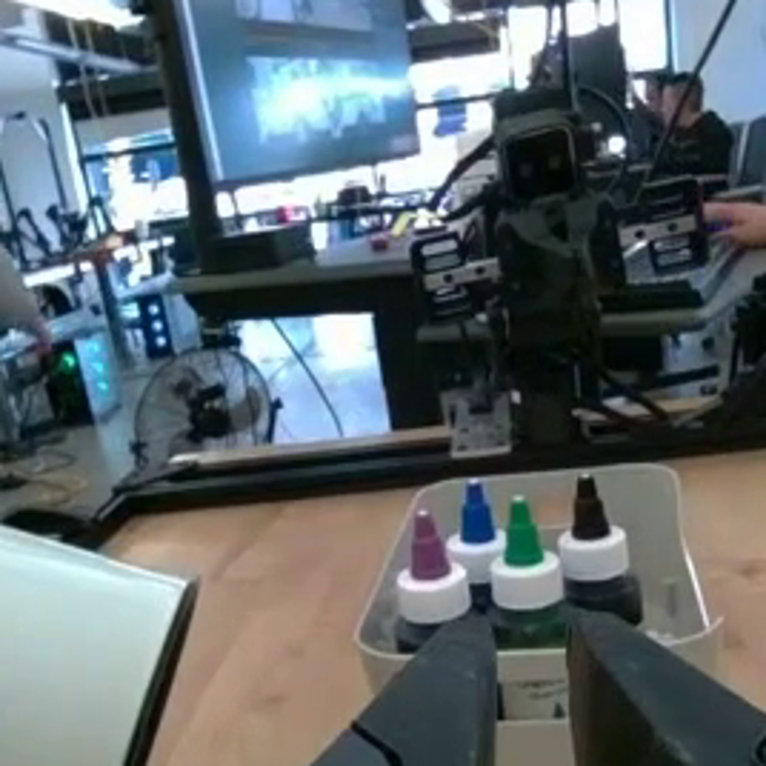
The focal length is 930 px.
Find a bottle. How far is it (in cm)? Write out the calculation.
Position in the image: (595, 555)
Edges: (562, 563), (628, 545)
Size in pixels = sqrt((628 - 562)^2 + (563 - 545)^2) = 68 px
Actual size: about 2.7 cm
Distance = focal length * actual size / size in pixels = 930 * 2.7 / 68 = 36.9 cm
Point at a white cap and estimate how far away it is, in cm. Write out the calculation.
Position in the image: (433, 598)
Edges: (399, 599), (467, 591)
Size in pixels = sqrt((467 - 399)^2 + (599 - 591)^2) = 68 px
Actual size: about 2.6 cm
Distance = focal length * actual size / size in pixels = 930 * 2.6 / 68 = 35.6 cm
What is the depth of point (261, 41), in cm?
131.6
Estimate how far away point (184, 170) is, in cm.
125.9
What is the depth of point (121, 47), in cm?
466.5
